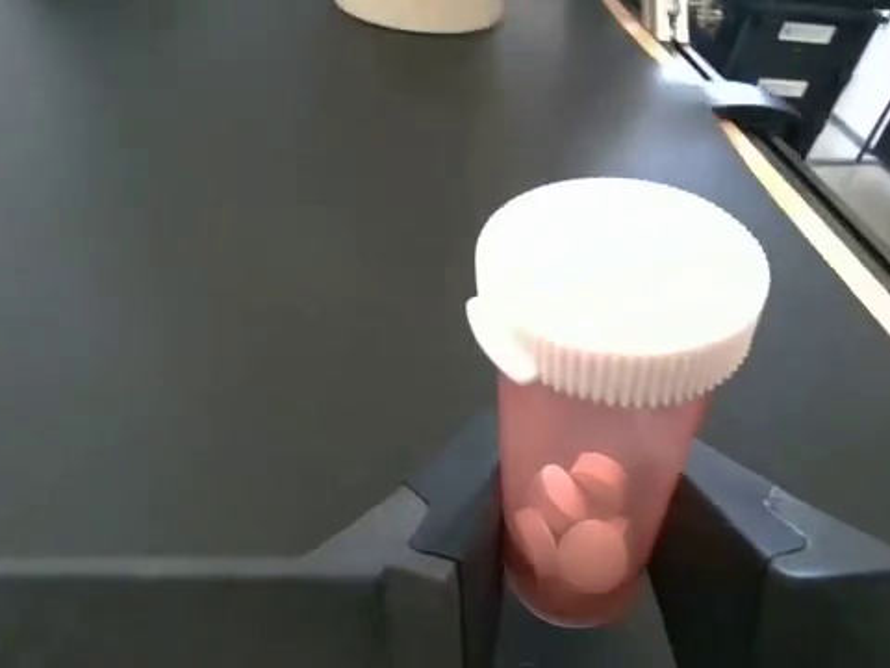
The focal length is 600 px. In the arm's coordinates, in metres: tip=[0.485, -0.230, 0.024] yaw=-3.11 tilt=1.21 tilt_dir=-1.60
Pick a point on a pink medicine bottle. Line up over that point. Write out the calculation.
Pink medicine bottle: pixel (618, 303)
Where the gripper would land: (544, 505)
Error right in the image ~ -0.008 m (measured in the arm's xy plane; from this camera angle, the point appears right of the landing spot)
Error up in the image ~ -0.028 m (measured in the arm's xy plane; from this camera angle, the point appears above the landing spot)
Image right, in the arm's axes = (cos(yaw), sin(yaw)) = (cos(-3.11), sin(-3.11)) = (-1.000, -0.032)
Image up, in the arm's axes = (-sin(yaw), cos(yaw)) = (0.032, -1.000)
Move = error right * image right + error up * image up = -0.008 * (-1.000, -0.032) + (-0.028) * (0.032, -1.000) = (0.007, 0.028) m
New position = tip + move = (0.485, -0.230) + (0.007, 0.028) = (0.492, -0.202) m
Distance to move = sqrt(0.007**2 + 0.028**2) = 0.029 m
Already lined up (within 0.02 m)? 0.029 >= 0.02, so no
